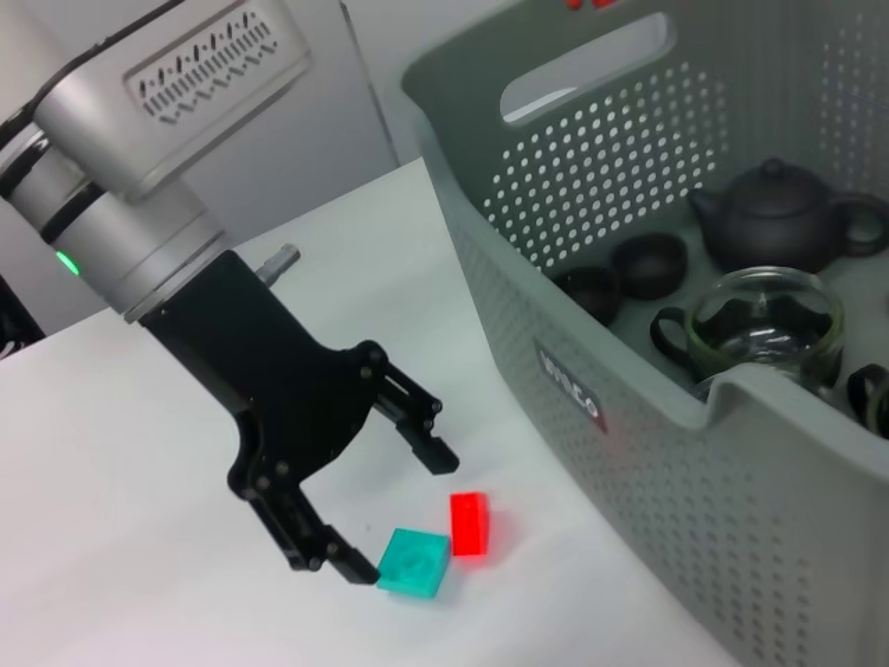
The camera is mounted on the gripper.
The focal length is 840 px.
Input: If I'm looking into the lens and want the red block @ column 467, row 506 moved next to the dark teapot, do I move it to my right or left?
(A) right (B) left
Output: (B)
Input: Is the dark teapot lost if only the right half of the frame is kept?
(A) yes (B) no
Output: (B)
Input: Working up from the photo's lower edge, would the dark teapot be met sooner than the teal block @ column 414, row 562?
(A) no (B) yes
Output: (A)
